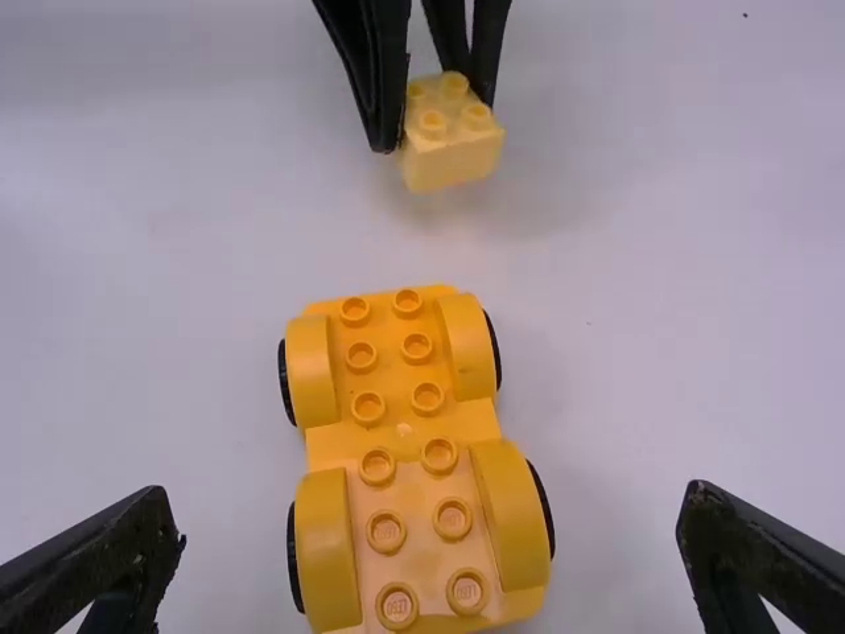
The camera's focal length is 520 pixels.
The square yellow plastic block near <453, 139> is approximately 31 mm in width.
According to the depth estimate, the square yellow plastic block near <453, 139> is 169 mm from the camera.
